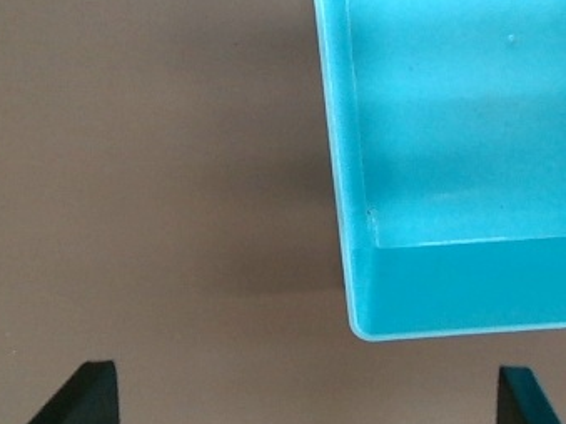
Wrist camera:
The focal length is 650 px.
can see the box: Yes
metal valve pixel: Can't see any metal valve
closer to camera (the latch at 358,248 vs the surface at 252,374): Not found
